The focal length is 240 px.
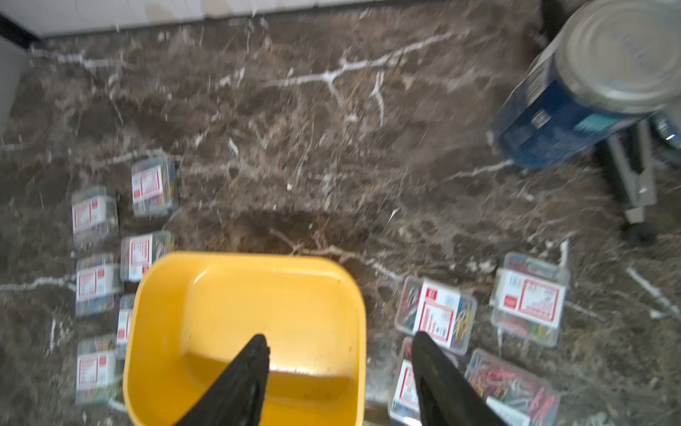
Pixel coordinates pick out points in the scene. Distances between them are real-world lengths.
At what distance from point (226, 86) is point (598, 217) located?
481 mm

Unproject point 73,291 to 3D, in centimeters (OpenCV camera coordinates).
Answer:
(-39.3, 11.1, 35.2)

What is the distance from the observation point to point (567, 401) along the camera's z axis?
0.738 feet

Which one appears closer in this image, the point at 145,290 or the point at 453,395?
the point at 453,395

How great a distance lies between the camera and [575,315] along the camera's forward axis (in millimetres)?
234

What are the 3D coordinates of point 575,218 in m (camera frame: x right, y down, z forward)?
(0.244, 0.007, 0.245)

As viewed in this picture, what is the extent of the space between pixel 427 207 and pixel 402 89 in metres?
0.145

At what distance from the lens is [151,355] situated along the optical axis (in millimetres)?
263

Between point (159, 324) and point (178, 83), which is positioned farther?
point (178, 83)

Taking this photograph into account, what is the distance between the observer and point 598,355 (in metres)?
0.226

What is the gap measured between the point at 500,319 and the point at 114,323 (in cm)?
48.2

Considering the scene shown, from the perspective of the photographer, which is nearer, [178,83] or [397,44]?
[397,44]

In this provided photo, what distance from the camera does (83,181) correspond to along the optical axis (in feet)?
1.245

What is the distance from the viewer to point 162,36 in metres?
0.396

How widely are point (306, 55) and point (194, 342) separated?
38.5 cm

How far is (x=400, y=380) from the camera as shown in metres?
0.232

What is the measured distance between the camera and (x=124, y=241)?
318 mm

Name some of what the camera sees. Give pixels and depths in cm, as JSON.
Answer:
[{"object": "blue-labelled tin can", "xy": [575, 111], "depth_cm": 17.5}]
